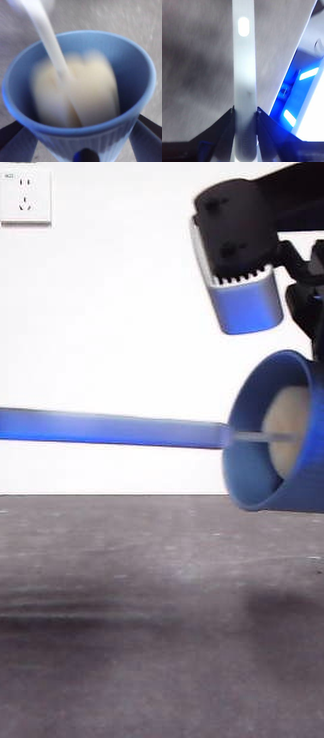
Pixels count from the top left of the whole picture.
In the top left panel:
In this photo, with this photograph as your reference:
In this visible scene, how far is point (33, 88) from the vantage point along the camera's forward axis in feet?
0.366

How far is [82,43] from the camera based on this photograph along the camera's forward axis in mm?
123

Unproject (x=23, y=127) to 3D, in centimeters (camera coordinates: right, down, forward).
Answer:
(-3.1, 2.5, 8.3)

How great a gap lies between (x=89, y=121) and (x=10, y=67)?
0.197 feet

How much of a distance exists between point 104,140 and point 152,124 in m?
0.033

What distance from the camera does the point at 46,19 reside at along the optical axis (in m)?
0.170

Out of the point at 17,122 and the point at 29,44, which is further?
the point at 29,44

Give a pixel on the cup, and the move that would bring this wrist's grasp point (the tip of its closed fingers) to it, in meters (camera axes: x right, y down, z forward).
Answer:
(84, 135), offset (-0.001, -0.003, -0.069)

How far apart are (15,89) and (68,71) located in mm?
38

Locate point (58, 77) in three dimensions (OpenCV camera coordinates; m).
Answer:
(-0.016, -0.003, 0.108)

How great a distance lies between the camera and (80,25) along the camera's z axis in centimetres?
20.2

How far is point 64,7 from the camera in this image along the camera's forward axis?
0.180m

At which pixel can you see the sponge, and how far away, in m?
(78,91), 0.105 m

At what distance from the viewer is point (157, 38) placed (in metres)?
0.357

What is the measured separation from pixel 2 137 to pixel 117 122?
0.174 ft

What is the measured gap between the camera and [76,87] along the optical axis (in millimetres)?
106

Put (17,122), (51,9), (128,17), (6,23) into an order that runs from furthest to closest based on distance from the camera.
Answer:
(128,17)
(51,9)
(6,23)
(17,122)

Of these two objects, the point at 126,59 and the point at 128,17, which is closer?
the point at 126,59

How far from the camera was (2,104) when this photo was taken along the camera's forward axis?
0.170m
